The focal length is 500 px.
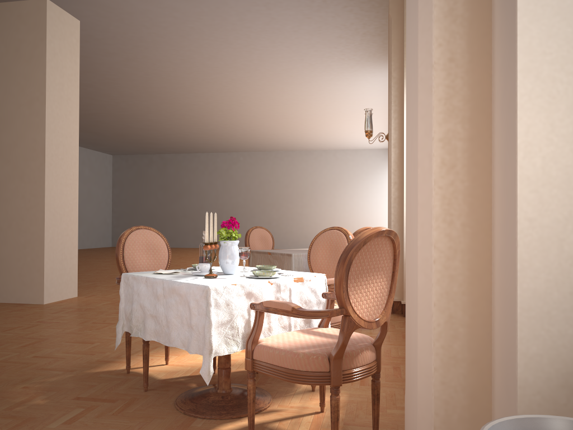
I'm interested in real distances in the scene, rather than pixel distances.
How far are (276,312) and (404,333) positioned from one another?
260 cm

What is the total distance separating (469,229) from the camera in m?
1.04

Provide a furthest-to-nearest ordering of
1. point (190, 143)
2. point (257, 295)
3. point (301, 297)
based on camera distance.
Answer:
point (190, 143) > point (301, 297) > point (257, 295)

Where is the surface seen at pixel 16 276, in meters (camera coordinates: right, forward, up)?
(-3.22, 5.91, -0.66)

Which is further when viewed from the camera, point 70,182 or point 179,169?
point 179,169

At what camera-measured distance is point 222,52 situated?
8799 mm

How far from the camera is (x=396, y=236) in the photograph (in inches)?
80.1

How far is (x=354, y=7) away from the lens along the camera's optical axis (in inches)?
274

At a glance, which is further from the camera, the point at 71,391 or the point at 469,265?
the point at 71,391

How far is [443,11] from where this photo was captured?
1056 millimetres

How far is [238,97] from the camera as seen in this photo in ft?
38.9

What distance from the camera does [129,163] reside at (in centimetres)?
2154

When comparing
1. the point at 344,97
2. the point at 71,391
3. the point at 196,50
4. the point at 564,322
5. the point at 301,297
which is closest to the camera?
the point at 564,322

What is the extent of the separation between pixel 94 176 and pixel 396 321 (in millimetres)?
18094

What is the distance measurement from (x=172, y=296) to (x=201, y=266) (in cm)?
27

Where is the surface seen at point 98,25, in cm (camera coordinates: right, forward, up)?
(-289, 762, 300)

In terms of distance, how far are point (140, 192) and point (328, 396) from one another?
19936 millimetres

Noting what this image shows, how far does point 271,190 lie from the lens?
66.8ft

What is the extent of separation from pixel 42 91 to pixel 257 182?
14687 millimetres

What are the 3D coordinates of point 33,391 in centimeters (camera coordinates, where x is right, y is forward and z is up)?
(-142, 279, -95)

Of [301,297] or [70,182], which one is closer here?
[301,297]

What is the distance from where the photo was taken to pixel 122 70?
981 centimetres

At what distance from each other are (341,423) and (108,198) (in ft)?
68.0
